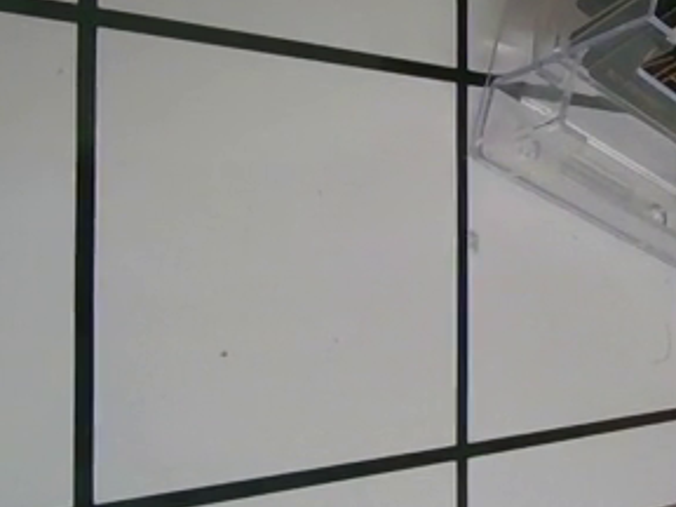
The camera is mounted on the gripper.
3D dist the point at (543,29) to the point at (672,494) - 16 centimetres
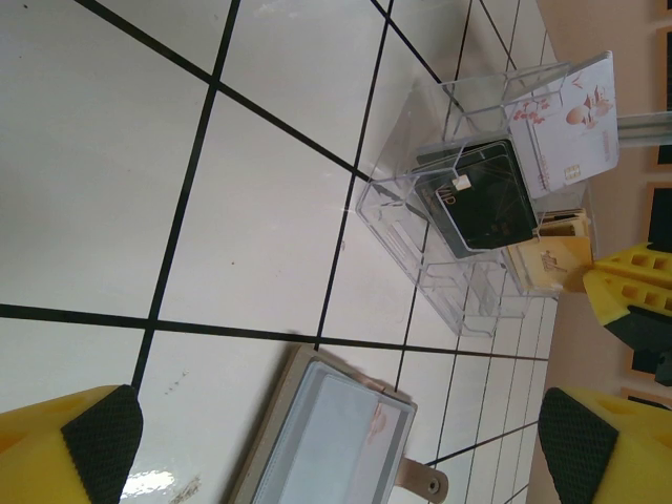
3D dist the point at (252,114) to the point at (454,172) - 12 centimetres
